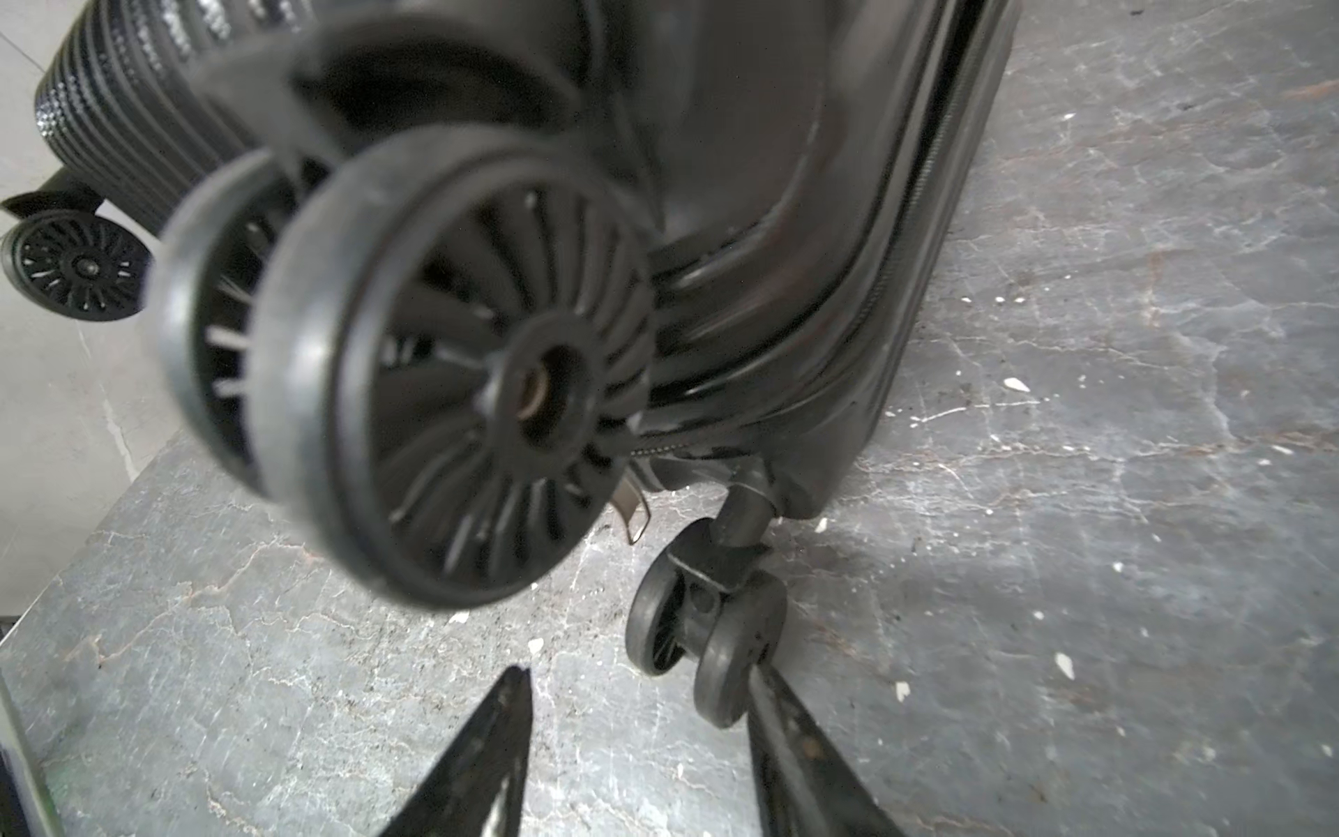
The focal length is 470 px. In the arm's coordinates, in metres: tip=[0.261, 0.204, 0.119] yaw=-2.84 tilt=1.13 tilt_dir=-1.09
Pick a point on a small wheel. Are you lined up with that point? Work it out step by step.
Small wheel: at (713, 637)
Spot straight below the gripper: (724, 719)
Error right in the picture: about 0.000 m
Error up in the picture: about 0.020 m
Picture right, in the arm's axes = (cos(yaw), sin(yaw)) = (cos(-2.84), sin(-2.84)) = (-0.955, -0.297)
Picture up, in the arm's axes = (-sin(yaw), cos(yaw)) = (0.297, -0.955)
Move = error right * picture right + error up * picture up = 0.000 * (-0.955, -0.297) + 0.020 * (0.297, -0.955) = (0.006, -0.019) m
New position = tip + move = (0.261, 0.204) + (0.006, -0.019) = (0.267, 0.185) m
Length of the move = sqrt(0.006^2 + (-0.019)^2) = 0.01992 m
Lined up (within 0.02 m)? 0.01992 < 0.02, so yes
